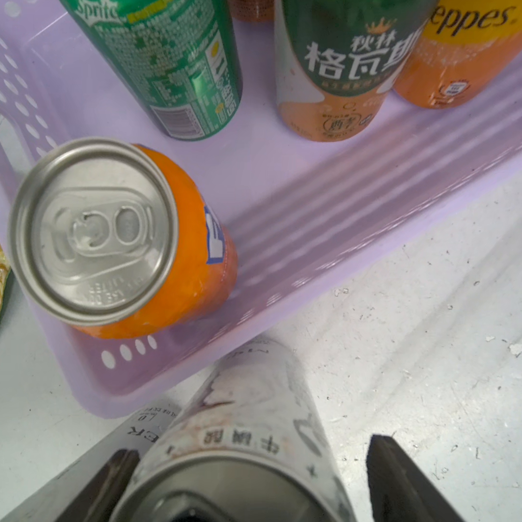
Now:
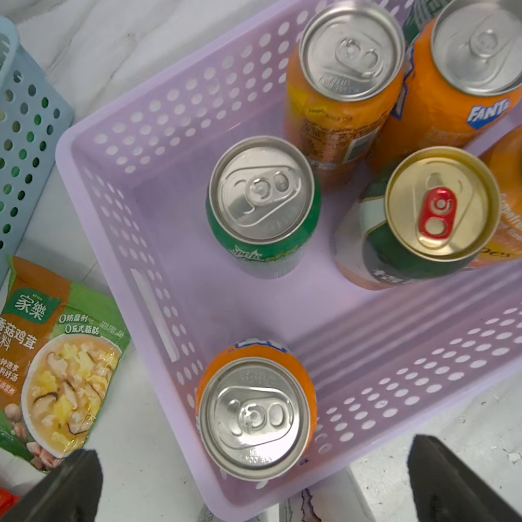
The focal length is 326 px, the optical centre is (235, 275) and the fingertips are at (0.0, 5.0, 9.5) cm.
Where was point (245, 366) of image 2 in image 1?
[78, 163]
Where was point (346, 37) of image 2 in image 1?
out of view
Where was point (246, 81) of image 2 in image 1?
out of view
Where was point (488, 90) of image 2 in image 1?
out of view
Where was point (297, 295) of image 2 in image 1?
[232, 162]
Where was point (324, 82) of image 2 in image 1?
out of view
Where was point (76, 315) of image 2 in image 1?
out of view
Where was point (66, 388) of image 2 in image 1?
out of view
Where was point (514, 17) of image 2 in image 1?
out of view
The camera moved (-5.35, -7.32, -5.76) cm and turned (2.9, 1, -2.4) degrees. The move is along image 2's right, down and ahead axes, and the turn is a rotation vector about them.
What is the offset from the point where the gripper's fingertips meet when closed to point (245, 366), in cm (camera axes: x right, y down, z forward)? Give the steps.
Match in image 1: (78, 163)
Lens distortion: small
Without the rotation = (78, 163) rotated by (-2.9, -1, 2.4) degrees = (78, 174)
Shift in y = 174 - 366 = -192 px
Pixels from centre = 174 - 275 = -101 px
Depth = (focal length * move down - pixels from centre * move ahead) / shift = (326 * (-7.32) - (-101) * (-5.76)) / (-192) = (-2386.32 - 581.76) / (-192) = -2968.08 / (-192) = 15.5 cm
Right of the camera ~ 0.5 cm
Down from the camera ~ 4.1 cm
Offset = (right, down, depth) - fingertips = (0.5, 4.1, 15.5) - (0.0, 5.0, 9.5) = (0.5, -0.9, 6.0) cm
Between the fingers? no
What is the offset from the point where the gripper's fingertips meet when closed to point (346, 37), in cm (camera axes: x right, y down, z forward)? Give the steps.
Match in image 1: out of view, so can't triangulate
Depth by eye ~ 17.0 cm
Right of the camera ~ 5.8 cm
Down from the camera ~ -11.6 cm
Offset = (right, down, depth) - fingertips = (5.8, -11.6, 17.0) - (0.0, 5.0, 9.5) = (5.8, -16.6, 7.5) cm
Between the fingers? no
